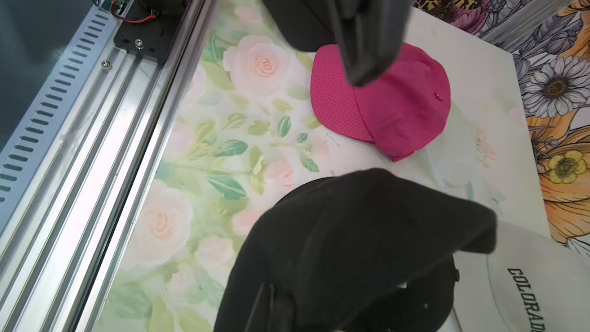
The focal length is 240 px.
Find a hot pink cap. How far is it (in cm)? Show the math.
Position in the image: (392, 113)
Endpoints: (311, 103), (450, 102)
Size in the image = sqrt((450 - 311)^2 + (103 - 102)^2) = 139 px
True size: about 22.0 cm
Distance from the camera = focal length * true size / size in the image = 240 * 22.0 / 139 = 38.0 cm
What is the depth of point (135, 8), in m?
0.352
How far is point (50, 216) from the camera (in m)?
0.265
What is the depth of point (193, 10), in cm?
39.8
